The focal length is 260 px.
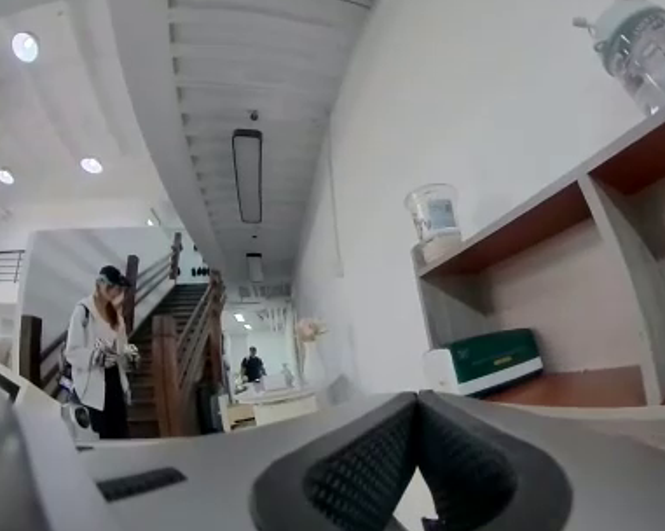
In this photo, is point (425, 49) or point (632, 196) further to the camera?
point (425, 49)

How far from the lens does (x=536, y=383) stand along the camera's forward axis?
0.889 feet

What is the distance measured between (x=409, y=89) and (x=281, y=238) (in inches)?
130.62

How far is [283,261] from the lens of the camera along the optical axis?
185.15 inches

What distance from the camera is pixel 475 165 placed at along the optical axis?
45.2cm

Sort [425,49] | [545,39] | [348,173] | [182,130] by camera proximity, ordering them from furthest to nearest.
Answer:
[182,130] > [348,173] > [425,49] > [545,39]

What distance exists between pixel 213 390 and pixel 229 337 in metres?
1.409

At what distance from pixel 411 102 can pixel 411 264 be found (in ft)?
1.647

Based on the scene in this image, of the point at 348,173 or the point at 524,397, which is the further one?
the point at 348,173

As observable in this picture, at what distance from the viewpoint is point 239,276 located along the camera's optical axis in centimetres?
516.4

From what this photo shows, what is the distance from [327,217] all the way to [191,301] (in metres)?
4.225

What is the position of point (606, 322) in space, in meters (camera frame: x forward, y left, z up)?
(0.208, -0.329, -0.074)

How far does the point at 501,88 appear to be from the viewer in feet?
1.204

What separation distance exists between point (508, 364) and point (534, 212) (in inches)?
8.51

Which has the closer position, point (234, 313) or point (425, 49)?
point (425, 49)

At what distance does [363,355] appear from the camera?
1.181 m

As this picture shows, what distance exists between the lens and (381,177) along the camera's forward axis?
0.933 m

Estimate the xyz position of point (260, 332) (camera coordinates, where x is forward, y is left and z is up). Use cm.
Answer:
(495.2, 134.1, -121.8)

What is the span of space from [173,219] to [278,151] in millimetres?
4952

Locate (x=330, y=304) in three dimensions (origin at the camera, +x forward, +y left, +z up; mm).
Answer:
(1825, 16, -267)

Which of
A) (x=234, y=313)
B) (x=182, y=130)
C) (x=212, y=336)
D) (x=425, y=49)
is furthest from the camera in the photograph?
(x=234, y=313)

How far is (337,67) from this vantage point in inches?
61.44

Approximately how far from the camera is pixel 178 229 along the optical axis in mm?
6445
